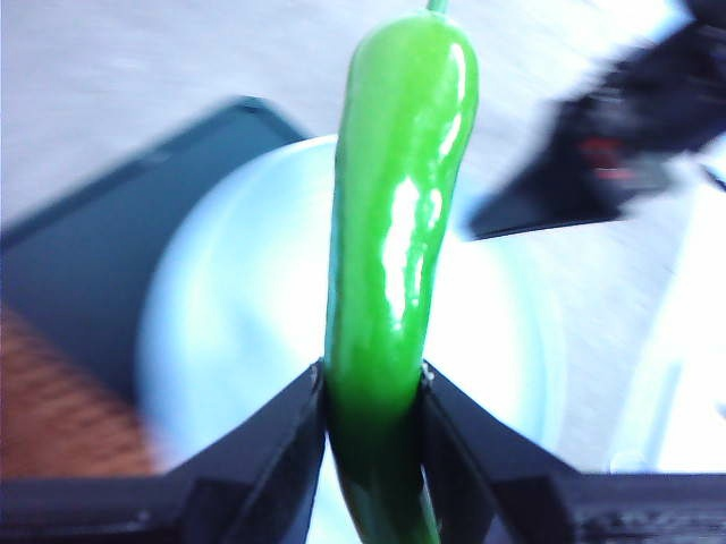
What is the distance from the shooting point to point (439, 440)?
0.103 m

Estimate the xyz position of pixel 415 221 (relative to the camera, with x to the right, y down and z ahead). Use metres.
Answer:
(0.009, -0.010, 0.104)

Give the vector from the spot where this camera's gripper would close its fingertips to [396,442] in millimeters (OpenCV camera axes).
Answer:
(5, 10, -20)

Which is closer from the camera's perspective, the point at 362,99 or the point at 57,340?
the point at 362,99

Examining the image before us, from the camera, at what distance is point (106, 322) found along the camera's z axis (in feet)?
1.081

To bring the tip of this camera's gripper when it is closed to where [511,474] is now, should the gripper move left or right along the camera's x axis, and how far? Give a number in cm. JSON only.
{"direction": "right", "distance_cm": 2.2}

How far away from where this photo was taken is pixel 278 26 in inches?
20.52

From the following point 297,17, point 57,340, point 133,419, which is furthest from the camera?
point 297,17

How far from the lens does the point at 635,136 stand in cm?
26.0

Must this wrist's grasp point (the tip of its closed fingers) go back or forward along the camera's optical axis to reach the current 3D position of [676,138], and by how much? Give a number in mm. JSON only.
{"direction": "forward", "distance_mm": 119}

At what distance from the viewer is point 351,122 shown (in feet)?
0.348

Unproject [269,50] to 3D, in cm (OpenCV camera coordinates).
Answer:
(-9.9, -21.5, 50.0)

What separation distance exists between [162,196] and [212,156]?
0.055m

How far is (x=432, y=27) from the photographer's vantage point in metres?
0.105

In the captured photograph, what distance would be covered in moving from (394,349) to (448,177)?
0.037 metres

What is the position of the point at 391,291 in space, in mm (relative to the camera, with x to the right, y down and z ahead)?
(4, 4, 105)

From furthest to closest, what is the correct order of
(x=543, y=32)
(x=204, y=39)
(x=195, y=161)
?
1. (x=543, y=32)
2. (x=204, y=39)
3. (x=195, y=161)

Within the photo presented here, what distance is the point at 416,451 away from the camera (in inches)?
4.60

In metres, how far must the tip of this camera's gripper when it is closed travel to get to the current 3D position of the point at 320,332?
0.218

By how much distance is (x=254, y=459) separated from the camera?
86mm

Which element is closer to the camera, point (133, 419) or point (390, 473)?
point (390, 473)

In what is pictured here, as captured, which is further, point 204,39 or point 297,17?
point 297,17

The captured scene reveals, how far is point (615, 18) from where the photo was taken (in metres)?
0.719

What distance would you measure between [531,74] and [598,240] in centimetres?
22.7

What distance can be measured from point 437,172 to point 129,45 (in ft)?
1.496

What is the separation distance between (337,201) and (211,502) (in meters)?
0.062
